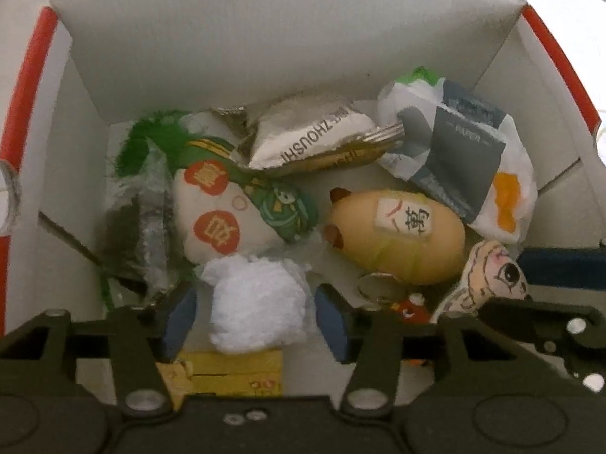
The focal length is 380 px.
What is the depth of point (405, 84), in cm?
20.3
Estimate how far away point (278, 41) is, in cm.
19.5
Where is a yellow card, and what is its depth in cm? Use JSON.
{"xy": [226, 372], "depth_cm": 15.3}
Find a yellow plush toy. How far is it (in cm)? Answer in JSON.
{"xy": [400, 236], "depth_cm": 16.5}
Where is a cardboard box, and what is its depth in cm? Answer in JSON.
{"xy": [266, 27], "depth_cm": 18.6}
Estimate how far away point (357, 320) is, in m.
0.101
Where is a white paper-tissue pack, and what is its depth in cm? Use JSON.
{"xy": [463, 158], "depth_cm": 18.2}
